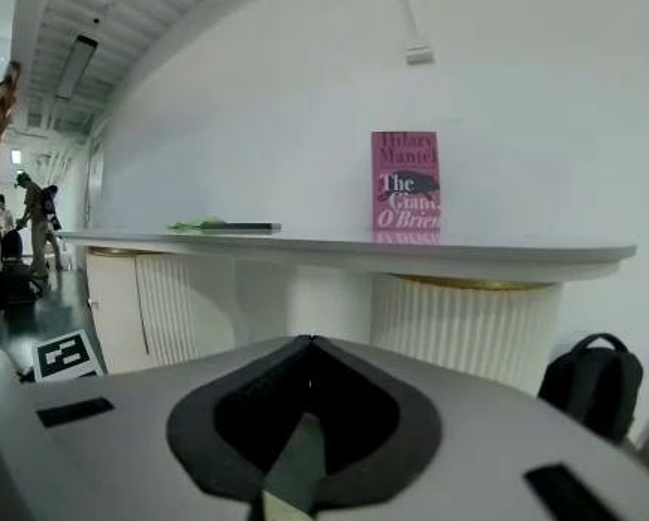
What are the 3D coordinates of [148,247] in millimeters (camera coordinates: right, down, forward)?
(-236, -11, 256)

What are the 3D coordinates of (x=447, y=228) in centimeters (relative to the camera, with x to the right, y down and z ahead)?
(33.3, -8.0, 56.6)

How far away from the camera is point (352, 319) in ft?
2.343

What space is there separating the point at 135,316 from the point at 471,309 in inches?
22.81

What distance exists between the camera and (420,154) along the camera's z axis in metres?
0.457

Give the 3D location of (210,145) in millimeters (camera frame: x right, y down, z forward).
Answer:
(-536, -524, 894)

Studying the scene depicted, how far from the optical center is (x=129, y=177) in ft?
4.254

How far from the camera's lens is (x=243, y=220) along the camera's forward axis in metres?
0.845

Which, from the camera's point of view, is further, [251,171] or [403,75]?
[251,171]

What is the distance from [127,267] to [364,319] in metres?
0.631

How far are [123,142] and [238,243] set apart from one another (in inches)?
86.91

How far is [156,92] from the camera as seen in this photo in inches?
43.53

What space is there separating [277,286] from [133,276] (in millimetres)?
502

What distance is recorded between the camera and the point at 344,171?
0.662 m

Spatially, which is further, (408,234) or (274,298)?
(274,298)

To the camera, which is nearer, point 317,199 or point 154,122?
point 317,199

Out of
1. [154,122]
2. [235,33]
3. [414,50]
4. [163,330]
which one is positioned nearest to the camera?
[163,330]

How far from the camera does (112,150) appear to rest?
1.470 metres

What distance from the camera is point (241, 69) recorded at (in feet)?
2.567

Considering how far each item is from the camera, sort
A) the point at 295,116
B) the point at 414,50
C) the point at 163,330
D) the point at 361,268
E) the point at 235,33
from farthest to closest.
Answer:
the point at 235,33 → the point at 295,116 → the point at 414,50 → the point at 163,330 → the point at 361,268

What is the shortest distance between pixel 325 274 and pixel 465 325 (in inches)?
21.85

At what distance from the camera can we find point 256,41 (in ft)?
2.410

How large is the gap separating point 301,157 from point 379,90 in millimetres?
339
